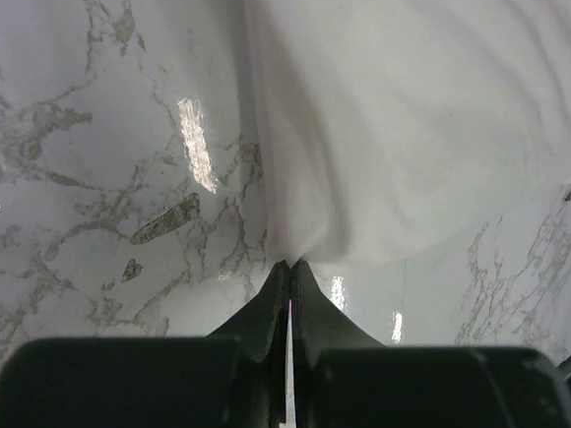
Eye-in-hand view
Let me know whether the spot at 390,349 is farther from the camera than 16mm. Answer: yes
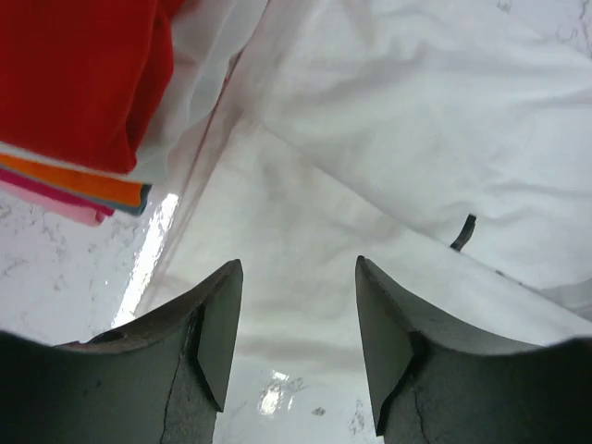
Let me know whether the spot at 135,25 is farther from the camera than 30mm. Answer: yes
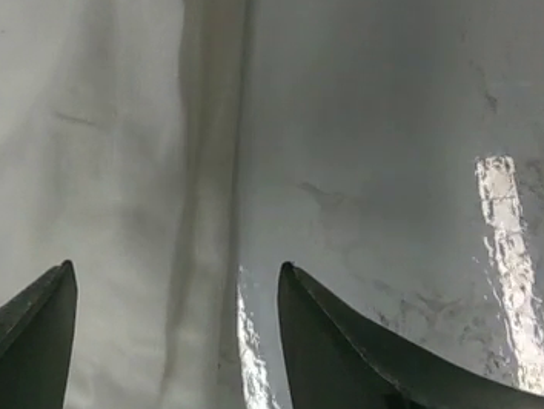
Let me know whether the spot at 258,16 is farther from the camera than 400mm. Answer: no
